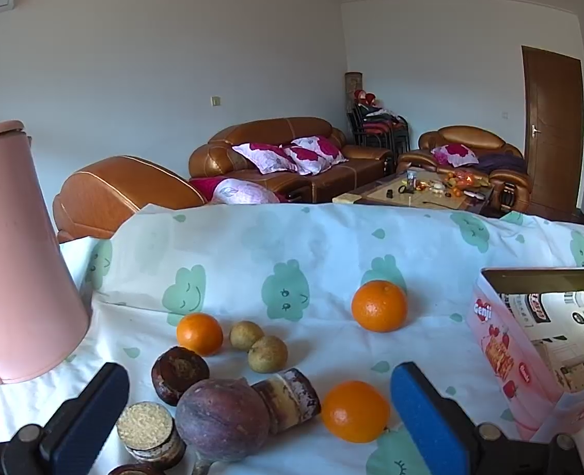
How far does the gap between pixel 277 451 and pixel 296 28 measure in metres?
4.196

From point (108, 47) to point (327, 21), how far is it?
10.541 feet

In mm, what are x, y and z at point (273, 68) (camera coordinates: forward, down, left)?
(3167, -1891, 159)

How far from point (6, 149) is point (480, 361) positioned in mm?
409

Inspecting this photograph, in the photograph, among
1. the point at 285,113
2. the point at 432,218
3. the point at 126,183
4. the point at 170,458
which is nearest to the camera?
the point at 170,458

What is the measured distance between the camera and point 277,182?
2.151m

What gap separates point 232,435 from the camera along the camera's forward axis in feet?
0.409

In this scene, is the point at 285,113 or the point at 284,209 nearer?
the point at 284,209

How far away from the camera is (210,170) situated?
2433 mm

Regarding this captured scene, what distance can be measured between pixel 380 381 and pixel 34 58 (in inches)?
98.10

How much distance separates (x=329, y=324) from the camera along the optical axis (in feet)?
0.849

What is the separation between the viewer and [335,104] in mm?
4173

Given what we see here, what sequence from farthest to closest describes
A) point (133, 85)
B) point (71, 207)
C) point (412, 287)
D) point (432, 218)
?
point (133, 85) → point (71, 207) → point (432, 218) → point (412, 287)

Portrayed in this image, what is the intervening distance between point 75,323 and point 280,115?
3.442 m

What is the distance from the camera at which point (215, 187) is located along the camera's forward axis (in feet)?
4.614

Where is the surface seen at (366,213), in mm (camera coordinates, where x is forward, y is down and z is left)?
(330, -26, -79)

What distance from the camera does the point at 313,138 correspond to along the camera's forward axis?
3.128 m

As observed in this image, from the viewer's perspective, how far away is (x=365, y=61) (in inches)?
162.82

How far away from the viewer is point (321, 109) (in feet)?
12.890

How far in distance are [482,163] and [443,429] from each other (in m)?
3.731

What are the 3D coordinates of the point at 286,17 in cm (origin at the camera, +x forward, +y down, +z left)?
(316.8, -267.9, -1.9)

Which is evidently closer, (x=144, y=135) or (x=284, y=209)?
(x=284, y=209)

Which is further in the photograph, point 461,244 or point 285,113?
point 285,113
